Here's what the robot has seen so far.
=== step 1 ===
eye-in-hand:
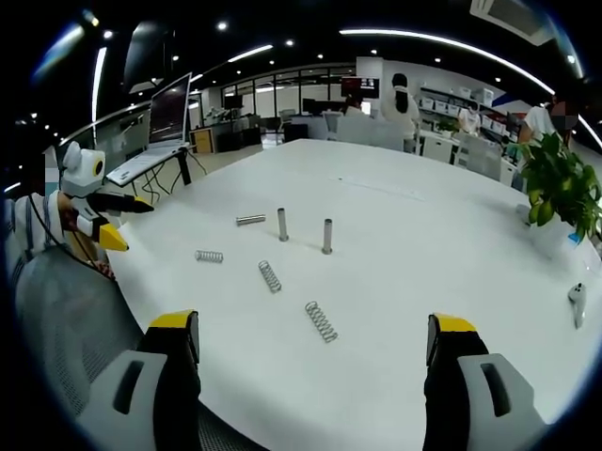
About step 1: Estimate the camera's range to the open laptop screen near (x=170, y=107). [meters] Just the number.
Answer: 0.455
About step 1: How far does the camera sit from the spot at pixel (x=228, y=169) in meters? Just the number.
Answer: 0.713
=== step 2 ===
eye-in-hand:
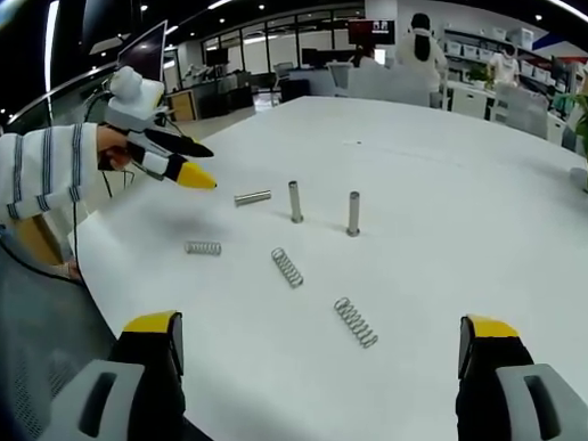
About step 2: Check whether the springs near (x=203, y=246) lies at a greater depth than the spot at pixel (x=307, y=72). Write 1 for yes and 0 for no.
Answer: 0
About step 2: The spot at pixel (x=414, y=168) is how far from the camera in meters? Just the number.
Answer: 0.423
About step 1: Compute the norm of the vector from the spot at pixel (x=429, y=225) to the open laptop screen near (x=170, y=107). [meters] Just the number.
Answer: 0.837
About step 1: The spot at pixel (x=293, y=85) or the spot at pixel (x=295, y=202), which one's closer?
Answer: spot at pixel (x=295, y=202)
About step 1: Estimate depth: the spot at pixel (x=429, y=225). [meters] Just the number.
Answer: 0.377
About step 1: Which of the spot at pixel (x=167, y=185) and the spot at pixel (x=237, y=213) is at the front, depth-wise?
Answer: spot at pixel (x=237, y=213)
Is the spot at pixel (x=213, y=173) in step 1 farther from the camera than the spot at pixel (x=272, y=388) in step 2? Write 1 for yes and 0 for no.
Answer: 1
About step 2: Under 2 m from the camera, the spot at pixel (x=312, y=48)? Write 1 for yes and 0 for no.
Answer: 0
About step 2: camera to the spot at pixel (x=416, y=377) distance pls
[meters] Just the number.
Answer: 0.150
